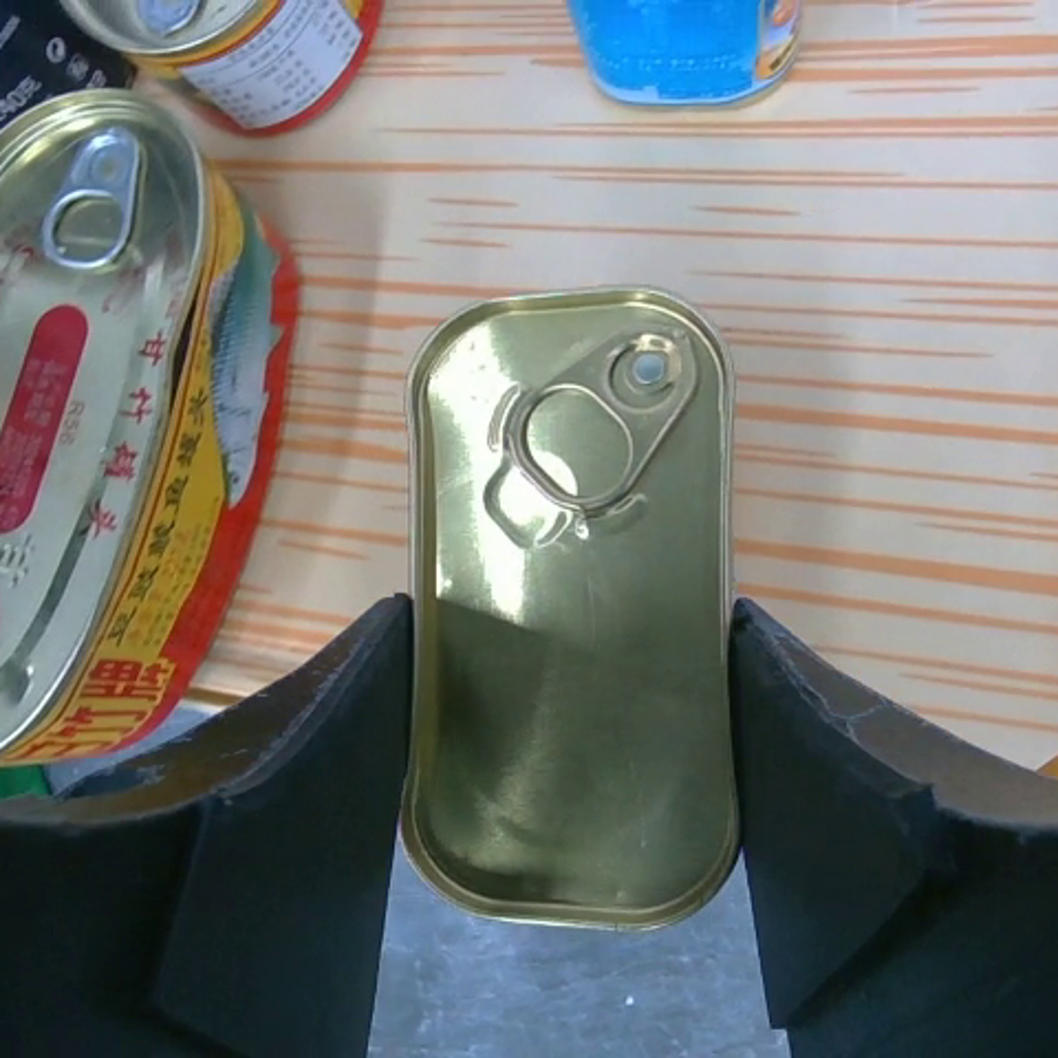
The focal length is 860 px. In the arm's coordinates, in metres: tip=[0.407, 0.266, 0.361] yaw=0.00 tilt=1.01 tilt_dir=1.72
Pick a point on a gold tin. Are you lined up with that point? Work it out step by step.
Gold tin: pixel (571, 792)
Going straight down, the gripper lands at: (568, 628)
Gap right in the picture ~ 0.004 m
Gap up in the picture ~ -0.025 m
Picture right, in the arm's axes = (cos(yaw), sin(yaw)) = (cos(0.00), sin(0.00)) = (1.000, 0.000)
Picture up, in the arm's axes = (-sin(yaw), cos(yaw)) = (0.000, 1.000)
Move = gap right * picture right + gap up * picture up = 0.004 * (1.000, 0.000) + (-0.025) * (0.000, 1.000) = (0.004, -0.025) m
Goal = tip + move = (0.407, 0.266) + (0.004, -0.025) = (0.411, 0.241) m
Length of the move = sqrt(0.004**2 + (-0.025)**2) = 0.025 m
Lined up (within 0.02 m)? 0.025 >= 0.02, so no
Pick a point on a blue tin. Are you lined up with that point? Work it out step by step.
Blue tin: pixel (660, 54)
Going straight down, the gripper lands at: (568, 628)
Gap right in the picture ~ 0.014 m
Gap up in the picture ~ 0.120 m
Picture right, in the arm's axes = (cos(yaw), sin(yaw)) = (cos(0.00), sin(0.00)) = (1.000, 0.000)
Picture up, in the arm's axes = (-sin(yaw), cos(yaw)) = (0.000, 1.000)
Move = gap right * picture right + gap up * picture up = 0.014 * (1.000, 0.000) + 0.120 * (0.000, 1.000) = (0.014, 0.120) m
Goal = tip + move = (0.407, 0.266) + (0.014, 0.120) = (0.421, 0.386) m
Length of the move = sqrt(0.014**2 + 0.120**2) = 0.121 m
Lined up (within 0.02 m)? 0.121 >= 0.02, so no
